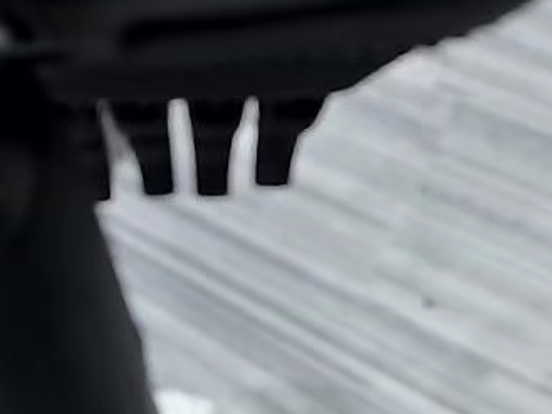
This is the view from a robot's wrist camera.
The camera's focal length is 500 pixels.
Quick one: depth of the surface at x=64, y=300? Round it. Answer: approximately 6cm
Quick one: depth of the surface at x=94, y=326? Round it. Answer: approximately 6cm
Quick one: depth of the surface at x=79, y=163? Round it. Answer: approximately 6cm
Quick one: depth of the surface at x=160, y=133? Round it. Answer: approximately 12cm
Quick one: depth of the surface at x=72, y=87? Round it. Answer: approximately 6cm
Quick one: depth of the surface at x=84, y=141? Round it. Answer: approximately 9cm
